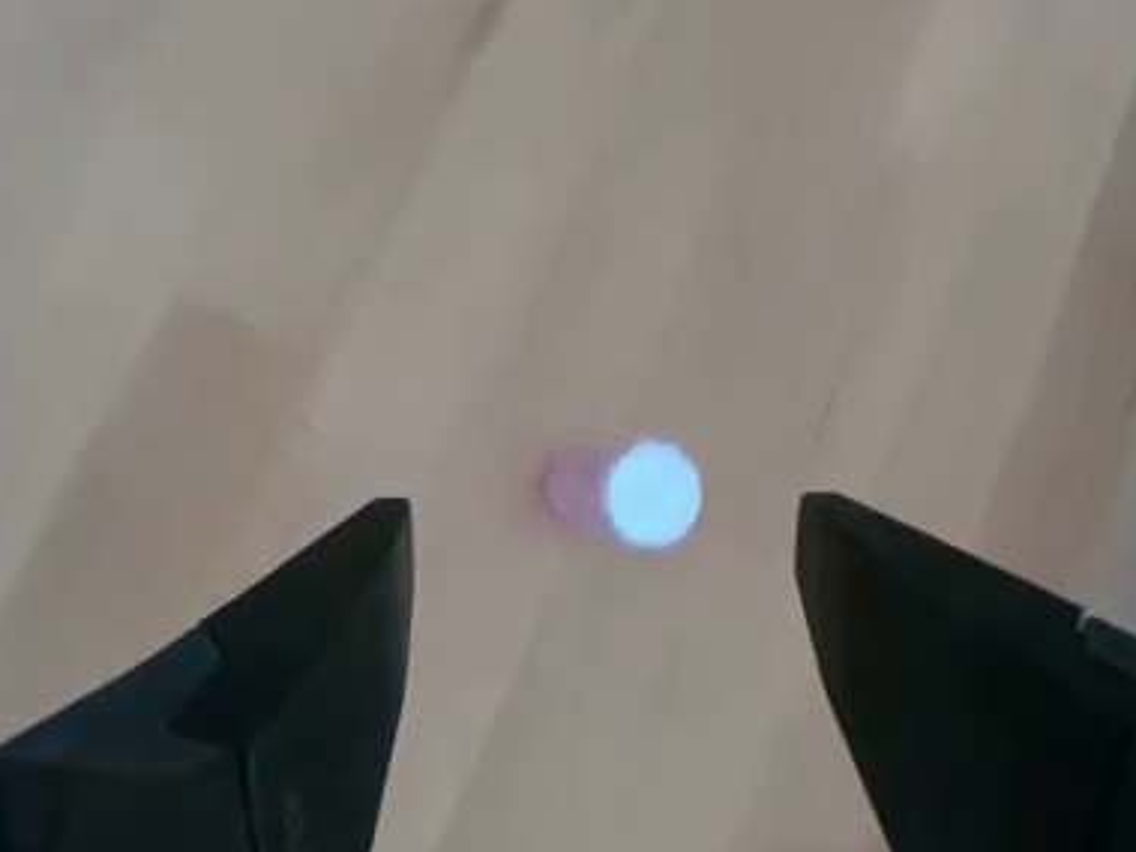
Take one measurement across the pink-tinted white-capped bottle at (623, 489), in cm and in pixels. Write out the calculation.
True span: about 2.4 cm
Edge pixels: (623, 451), (623, 544)
Apparent span = 544 - 451 = 93 px
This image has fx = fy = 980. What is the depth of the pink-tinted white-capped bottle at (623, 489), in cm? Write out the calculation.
Distance from the camera = focal length * true span / apparent span = 980 * 2.4 / 93 = 25.3 cm
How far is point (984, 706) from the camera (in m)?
0.073
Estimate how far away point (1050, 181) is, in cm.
37.2
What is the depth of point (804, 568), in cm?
10.9
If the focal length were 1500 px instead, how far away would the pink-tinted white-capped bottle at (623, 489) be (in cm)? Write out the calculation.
Distance from the camera = focal length * true span / apparent span = 1500 * 2.4 / 93 = 38.7 cm
